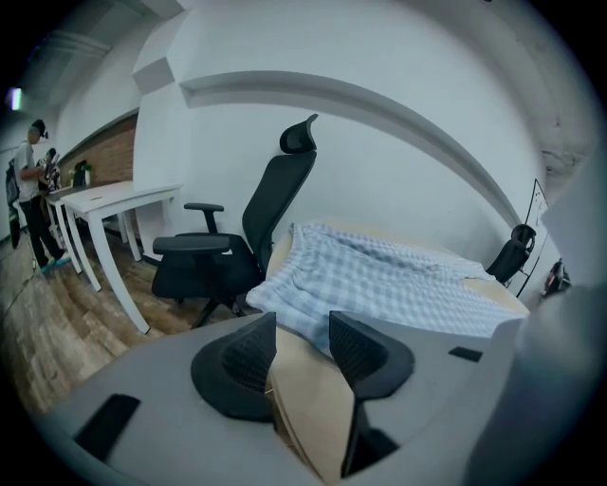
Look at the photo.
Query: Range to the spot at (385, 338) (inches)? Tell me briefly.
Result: The z-distance from the camera to the spot at (385, 338) is 2.5 in.
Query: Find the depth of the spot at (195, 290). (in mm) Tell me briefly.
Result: The distance from the camera to the spot at (195, 290) is 480 mm.
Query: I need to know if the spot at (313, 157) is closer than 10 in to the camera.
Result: No.
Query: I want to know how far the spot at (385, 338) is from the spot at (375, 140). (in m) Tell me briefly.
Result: The estimated distance from the spot at (375, 140) to the spot at (385, 338) is 1.103 m.
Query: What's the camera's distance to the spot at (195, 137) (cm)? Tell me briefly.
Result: The depth of the spot at (195, 137) is 73.5 cm.
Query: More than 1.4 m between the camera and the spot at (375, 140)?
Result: No.
